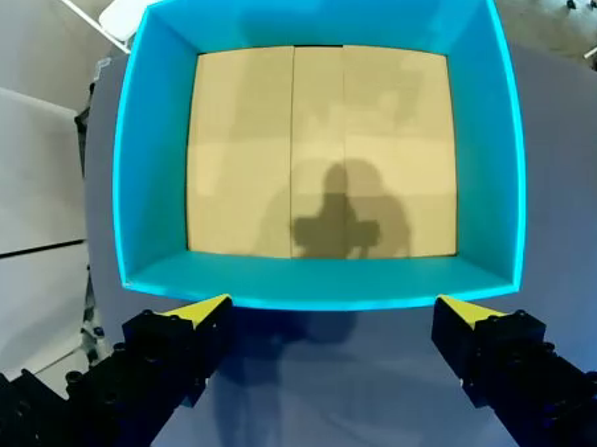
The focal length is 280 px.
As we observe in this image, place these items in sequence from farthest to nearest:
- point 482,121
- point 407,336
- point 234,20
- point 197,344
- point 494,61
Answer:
1. point 407,336
2. point 234,20
3. point 482,121
4. point 494,61
5. point 197,344

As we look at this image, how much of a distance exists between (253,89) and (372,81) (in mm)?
155

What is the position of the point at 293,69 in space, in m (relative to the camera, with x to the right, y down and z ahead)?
(-0.012, -0.198, 0.323)

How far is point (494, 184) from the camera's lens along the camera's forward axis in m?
0.22

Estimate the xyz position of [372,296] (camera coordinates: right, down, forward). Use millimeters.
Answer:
(58, 60, 214)

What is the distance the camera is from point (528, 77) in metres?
0.28

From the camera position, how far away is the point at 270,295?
0.741ft

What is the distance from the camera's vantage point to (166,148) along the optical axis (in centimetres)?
30.2

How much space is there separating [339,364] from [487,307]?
230 millimetres

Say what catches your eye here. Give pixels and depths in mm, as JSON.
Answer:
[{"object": "brown cardboard floor", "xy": [326, 150], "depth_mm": 330}]

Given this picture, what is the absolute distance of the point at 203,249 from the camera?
363 mm

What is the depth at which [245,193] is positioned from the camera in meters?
0.35

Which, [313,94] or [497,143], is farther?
[313,94]

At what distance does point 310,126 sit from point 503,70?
0.756 feet

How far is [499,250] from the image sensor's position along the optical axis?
0.21 metres

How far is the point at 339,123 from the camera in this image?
0.32 m

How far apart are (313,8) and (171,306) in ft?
1.44

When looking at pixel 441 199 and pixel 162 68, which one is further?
pixel 441 199
